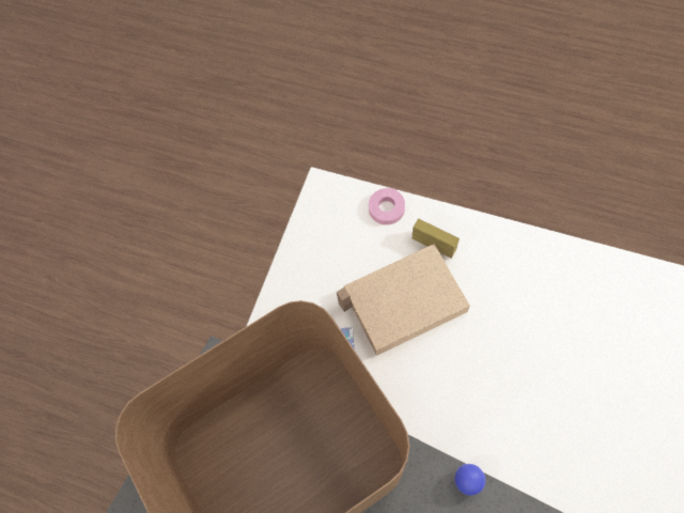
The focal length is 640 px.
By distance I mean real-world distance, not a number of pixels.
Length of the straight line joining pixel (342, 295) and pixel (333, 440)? Approximately 24.4 cm
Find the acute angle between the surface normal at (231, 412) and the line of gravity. Approximately 0°
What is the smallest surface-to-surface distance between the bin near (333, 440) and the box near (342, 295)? Approximately 7.5 cm
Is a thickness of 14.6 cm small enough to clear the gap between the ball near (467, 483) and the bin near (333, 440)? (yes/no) No
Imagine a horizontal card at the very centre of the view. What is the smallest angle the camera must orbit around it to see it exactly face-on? Approximately 23°
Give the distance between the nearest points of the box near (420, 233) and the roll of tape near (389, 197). Approximately 3.8 cm
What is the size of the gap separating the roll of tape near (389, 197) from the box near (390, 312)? Approximately 8.5 cm
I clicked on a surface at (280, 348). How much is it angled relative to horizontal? Approximately 90°
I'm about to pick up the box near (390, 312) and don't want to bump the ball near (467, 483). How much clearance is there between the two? Approximately 22.5 cm
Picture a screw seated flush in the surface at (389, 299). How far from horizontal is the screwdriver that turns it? Approximately 90°
